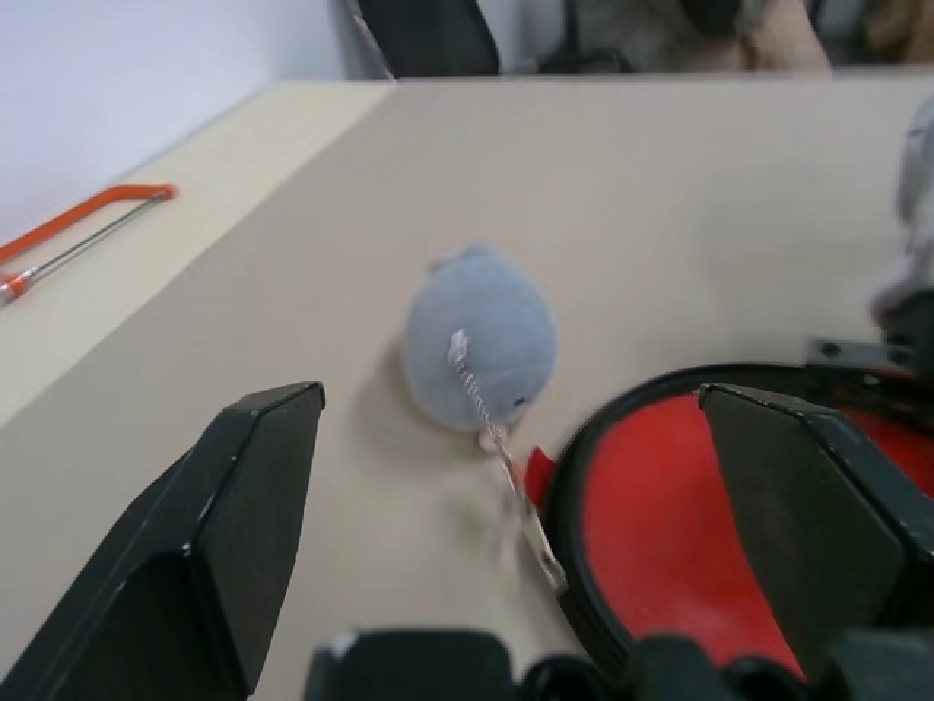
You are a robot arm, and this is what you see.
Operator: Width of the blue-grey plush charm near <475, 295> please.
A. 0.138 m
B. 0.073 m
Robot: B.
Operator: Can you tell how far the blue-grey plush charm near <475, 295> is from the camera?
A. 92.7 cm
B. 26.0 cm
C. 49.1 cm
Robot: B.
